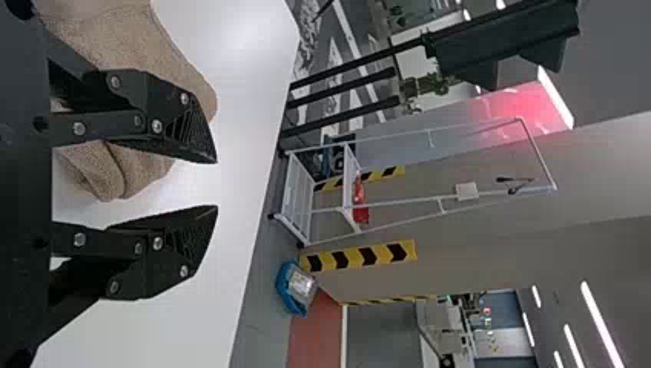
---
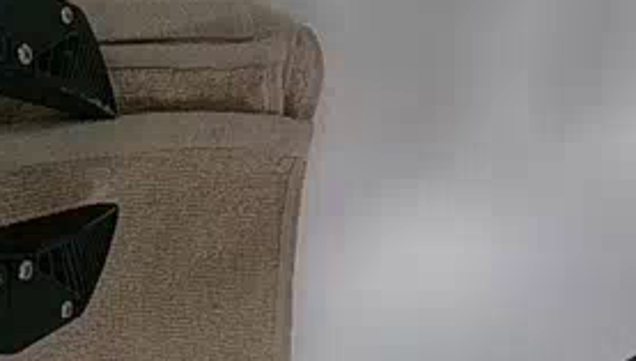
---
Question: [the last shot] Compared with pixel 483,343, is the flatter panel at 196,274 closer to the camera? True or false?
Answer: true

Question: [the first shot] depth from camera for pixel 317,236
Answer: 2.34 m

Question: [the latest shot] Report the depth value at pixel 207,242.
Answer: 0.23 m

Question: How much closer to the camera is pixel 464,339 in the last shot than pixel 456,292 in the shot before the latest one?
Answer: 2.07 m

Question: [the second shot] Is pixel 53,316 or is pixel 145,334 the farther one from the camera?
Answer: pixel 145,334

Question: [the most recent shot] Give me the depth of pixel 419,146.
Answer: 0.31 m

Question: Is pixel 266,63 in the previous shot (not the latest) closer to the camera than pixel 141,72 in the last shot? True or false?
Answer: false

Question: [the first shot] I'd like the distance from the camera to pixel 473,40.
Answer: 1.87 m

